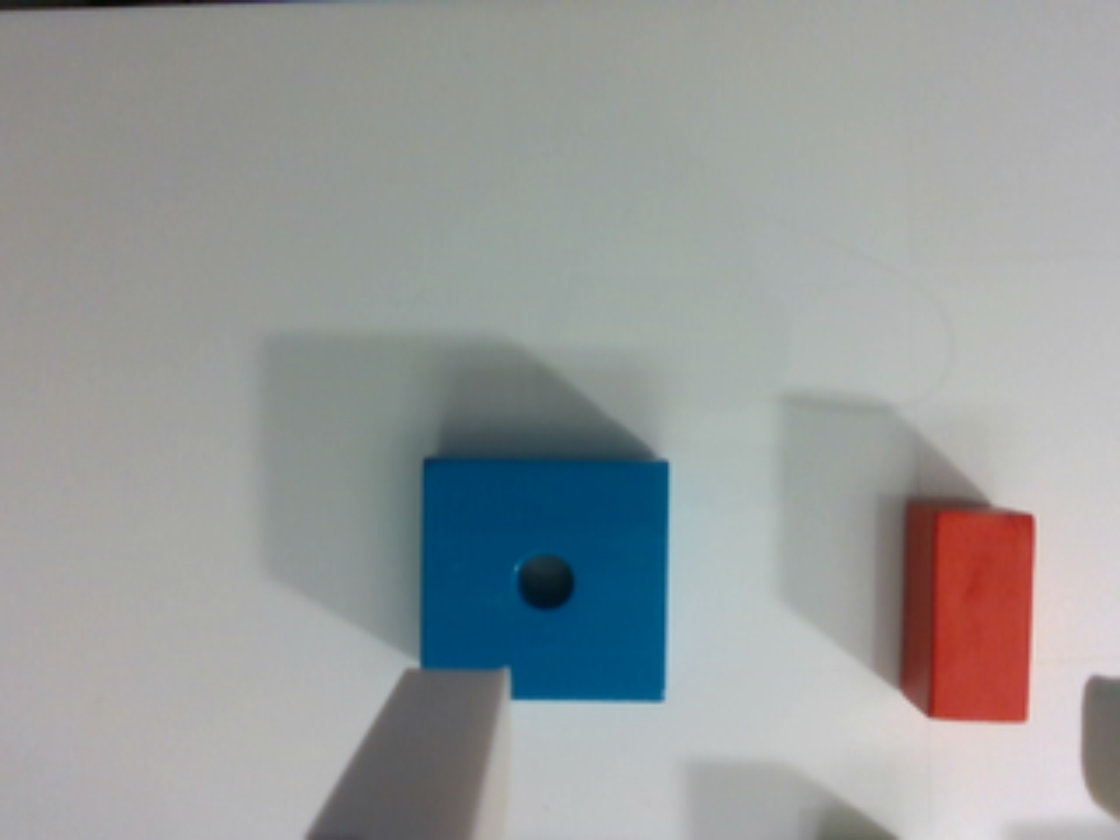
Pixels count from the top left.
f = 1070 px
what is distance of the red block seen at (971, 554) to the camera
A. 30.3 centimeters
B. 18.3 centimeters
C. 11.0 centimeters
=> A.
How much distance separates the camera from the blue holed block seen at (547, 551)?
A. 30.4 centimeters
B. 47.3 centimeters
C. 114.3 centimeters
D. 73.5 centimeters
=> A.
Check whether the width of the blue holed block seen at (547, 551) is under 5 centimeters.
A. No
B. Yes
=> A.
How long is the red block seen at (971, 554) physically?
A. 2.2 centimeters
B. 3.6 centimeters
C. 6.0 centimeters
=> C.
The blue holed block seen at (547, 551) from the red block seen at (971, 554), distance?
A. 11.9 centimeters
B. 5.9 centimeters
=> A.
